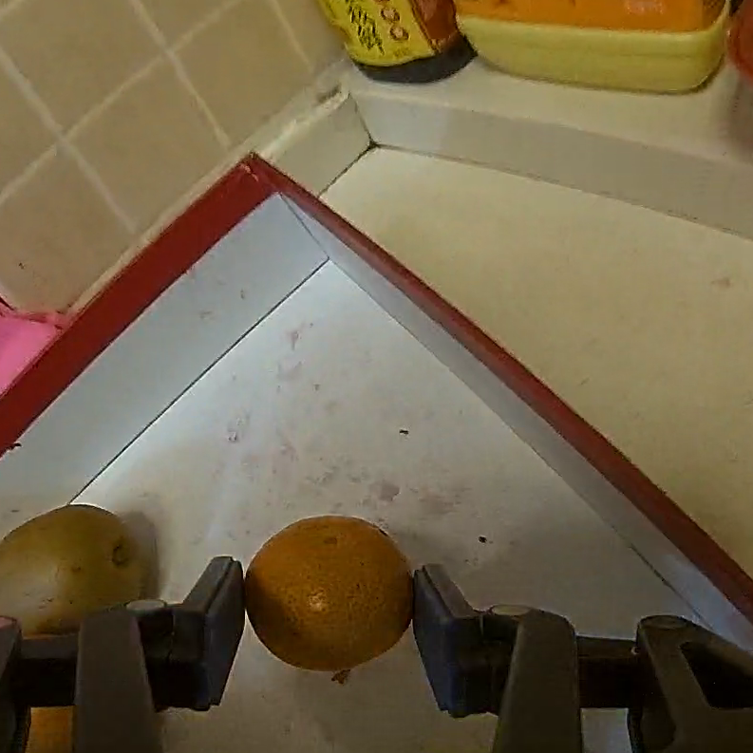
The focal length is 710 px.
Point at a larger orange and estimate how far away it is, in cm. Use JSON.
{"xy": [329, 585], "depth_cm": 13.0}
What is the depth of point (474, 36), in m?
0.35
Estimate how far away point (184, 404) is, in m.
0.31
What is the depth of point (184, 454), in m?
0.30
